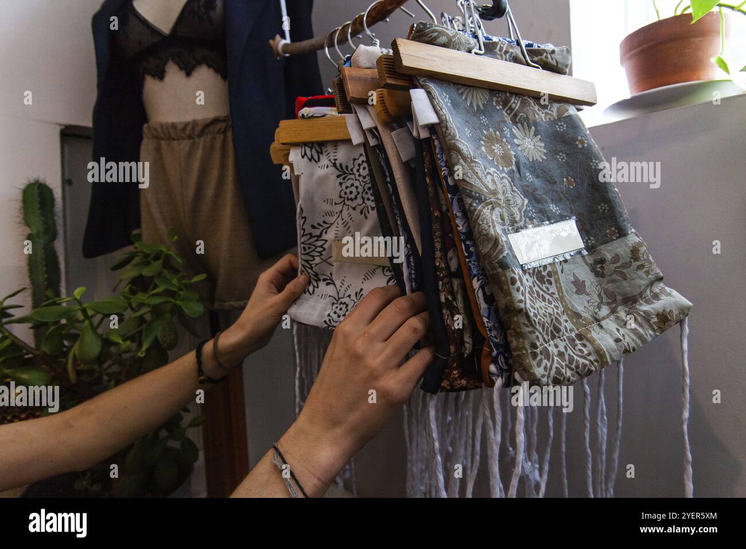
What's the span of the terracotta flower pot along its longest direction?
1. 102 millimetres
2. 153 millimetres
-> 2
